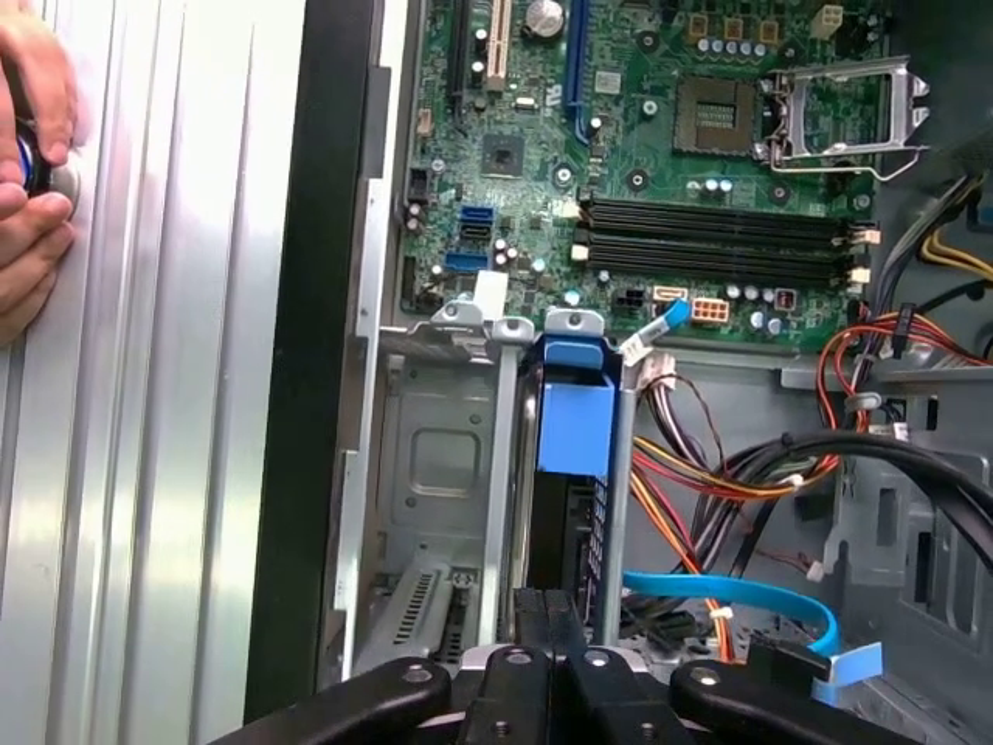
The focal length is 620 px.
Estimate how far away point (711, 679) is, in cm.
10.6
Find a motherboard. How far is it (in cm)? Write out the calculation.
Position in the image: (595, 135)
Opposite edges: (411, 138), (873, 179)
Span in pixels = √((873 − 411)² + (179 − 138)²) = 464 px
Real span ≈ 24.6 cm
Depth = focal length × real span ÷ span in pixels = 620 × 24.6 ÷ 464 = 32.9 cm
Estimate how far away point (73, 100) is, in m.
0.346
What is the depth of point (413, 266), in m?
0.321
